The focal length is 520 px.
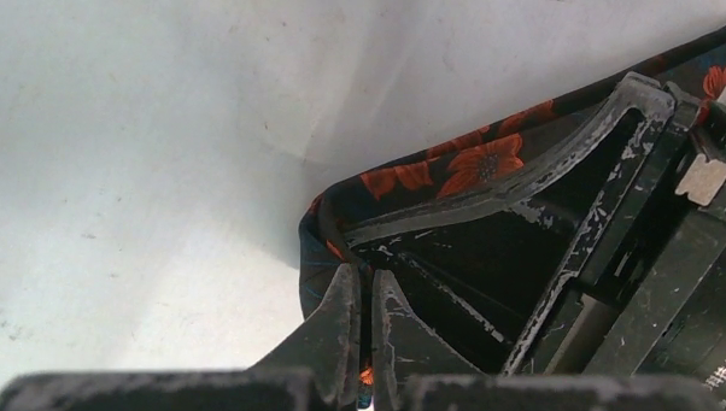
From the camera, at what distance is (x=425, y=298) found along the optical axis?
160mm

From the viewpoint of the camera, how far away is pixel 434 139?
0.222m

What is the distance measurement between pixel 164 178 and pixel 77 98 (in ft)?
0.116

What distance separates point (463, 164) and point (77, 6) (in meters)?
0.147

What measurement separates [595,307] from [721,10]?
0.257m

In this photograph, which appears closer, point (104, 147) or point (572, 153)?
point (572, 153)

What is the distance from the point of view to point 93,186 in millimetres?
170

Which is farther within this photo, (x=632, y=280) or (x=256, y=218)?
(x=256, y=218)

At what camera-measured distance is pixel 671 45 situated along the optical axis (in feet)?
0.902

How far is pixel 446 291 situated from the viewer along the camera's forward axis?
158mm

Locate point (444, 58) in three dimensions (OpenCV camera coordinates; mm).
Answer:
(34, -61, 217)

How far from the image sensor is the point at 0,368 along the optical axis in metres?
0.168

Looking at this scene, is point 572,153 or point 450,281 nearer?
point 572,153

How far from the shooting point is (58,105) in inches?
6.36

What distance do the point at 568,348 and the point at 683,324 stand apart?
0.027m

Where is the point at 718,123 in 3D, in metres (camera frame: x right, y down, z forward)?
(0.082, -0.019, 0.117)

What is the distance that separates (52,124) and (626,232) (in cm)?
16.6

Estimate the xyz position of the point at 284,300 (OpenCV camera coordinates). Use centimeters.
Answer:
(-3.1, 3.8, 20.6)

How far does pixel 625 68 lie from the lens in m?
0.264

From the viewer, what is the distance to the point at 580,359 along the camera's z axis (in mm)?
130

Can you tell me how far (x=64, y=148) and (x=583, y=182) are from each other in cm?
15.3

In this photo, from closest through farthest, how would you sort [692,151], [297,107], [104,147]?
[692,151]
[104,147]
[297,107]

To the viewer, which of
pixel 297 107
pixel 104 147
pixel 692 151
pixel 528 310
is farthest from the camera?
pixel 297 107
